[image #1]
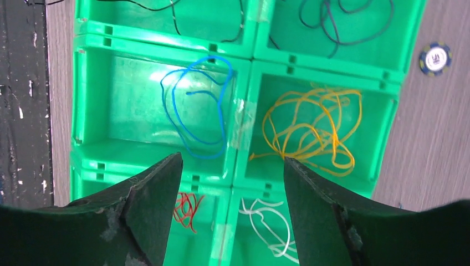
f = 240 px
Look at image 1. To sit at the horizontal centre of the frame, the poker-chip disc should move left.
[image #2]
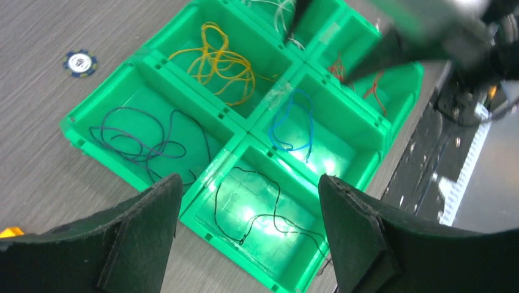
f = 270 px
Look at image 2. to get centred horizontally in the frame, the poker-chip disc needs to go right.
